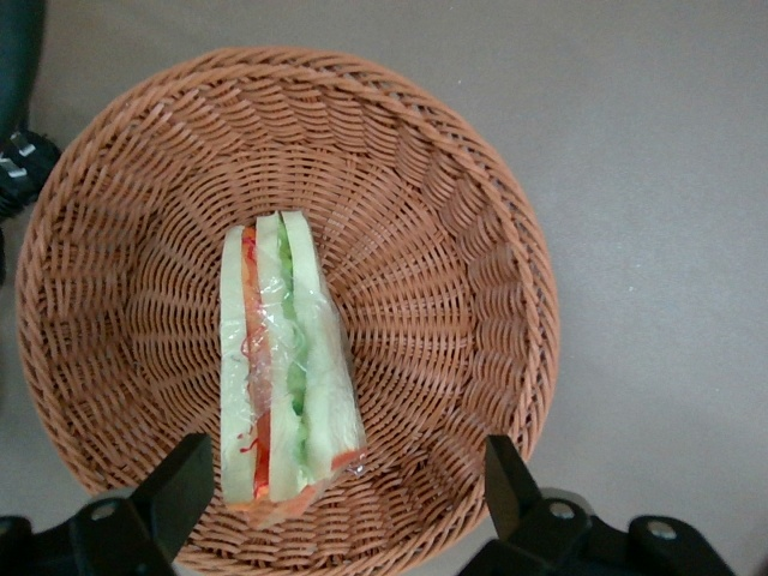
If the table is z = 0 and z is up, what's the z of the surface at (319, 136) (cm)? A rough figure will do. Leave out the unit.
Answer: 2
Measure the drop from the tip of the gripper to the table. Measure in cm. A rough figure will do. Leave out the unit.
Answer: 13
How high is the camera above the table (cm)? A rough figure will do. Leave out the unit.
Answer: 29
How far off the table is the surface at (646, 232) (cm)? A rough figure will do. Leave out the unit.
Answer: 0
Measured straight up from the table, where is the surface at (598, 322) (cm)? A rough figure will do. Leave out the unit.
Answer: 0
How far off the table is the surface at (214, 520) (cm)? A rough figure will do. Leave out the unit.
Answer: 4
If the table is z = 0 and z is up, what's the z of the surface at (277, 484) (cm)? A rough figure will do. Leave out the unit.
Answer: 13
